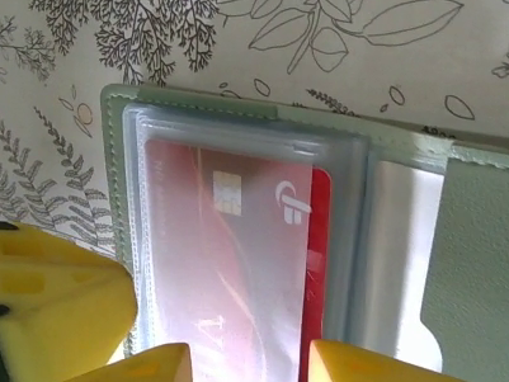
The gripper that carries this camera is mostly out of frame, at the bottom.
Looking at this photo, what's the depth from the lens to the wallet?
About 11 centimeters.
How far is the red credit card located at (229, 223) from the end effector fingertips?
Roughly 6 centimeters.
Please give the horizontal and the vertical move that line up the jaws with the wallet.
Move 5 centimeters right and 1 centimeter up.
